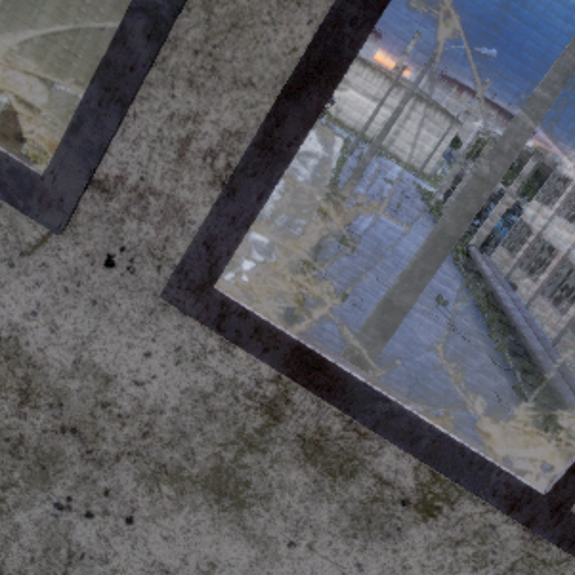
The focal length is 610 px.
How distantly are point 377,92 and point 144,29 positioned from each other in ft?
246

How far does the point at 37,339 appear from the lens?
1.15 m

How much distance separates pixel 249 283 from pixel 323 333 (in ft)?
7.73

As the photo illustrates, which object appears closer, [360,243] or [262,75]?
[262,75]

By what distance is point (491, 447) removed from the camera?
1621 centimetres

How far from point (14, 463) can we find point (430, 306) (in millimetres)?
24061

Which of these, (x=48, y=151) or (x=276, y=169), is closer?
(x=276, y=169)

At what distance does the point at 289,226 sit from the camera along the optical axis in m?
23.0

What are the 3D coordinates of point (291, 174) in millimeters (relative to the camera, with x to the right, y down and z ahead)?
(204, -6019, 31314)

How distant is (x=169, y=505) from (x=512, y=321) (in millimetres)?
26433

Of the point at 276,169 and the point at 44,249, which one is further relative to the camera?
the point at 44,249

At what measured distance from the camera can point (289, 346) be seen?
3.60 ft

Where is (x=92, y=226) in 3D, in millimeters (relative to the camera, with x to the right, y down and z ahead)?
(-339, -113, 1064)

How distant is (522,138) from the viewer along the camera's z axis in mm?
7730

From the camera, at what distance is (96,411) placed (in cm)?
118

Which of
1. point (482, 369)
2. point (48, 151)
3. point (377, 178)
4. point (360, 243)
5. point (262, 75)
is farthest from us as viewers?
point (377, 178)

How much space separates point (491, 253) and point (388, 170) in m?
18.9

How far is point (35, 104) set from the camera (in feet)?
38.6

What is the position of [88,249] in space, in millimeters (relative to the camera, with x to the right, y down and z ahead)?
(-349, -74, 1079)

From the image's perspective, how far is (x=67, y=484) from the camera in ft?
4.08

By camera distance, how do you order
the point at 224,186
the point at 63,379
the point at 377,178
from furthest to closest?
1. the point at 377,178
2. the point at 63,379
3. the point at 224,186

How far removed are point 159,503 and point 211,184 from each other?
629 mm

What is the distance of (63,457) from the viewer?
1.23 metres
